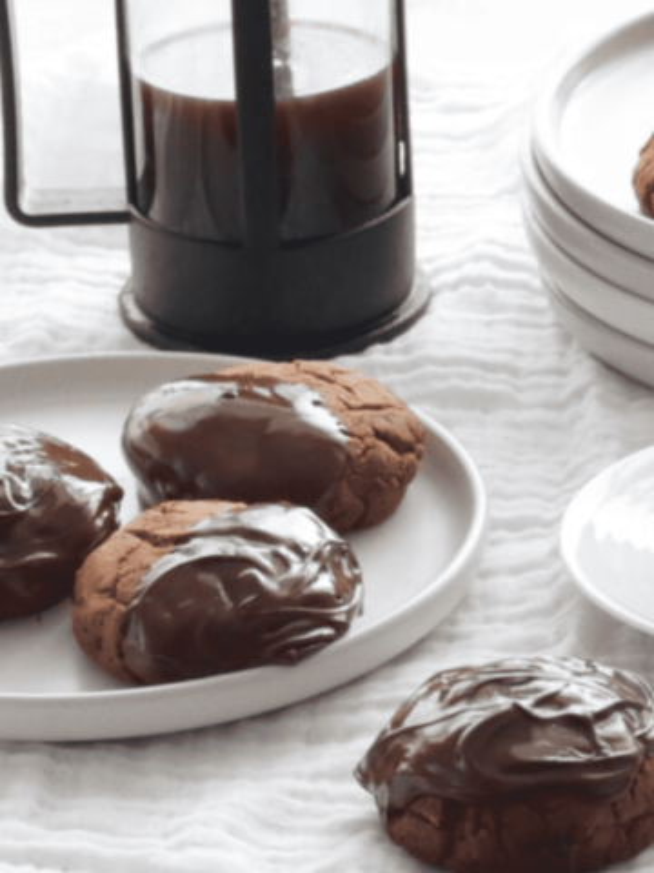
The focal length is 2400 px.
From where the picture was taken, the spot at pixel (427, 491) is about 60 cm away.
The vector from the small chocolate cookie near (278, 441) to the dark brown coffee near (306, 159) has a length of 11 cm.
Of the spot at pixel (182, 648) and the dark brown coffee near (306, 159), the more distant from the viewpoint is the dark brown coffee near (306, 159).
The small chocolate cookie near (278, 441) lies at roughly 57 cm from the camera.
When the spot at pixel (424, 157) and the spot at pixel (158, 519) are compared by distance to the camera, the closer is the spot at pixel (158, 519).
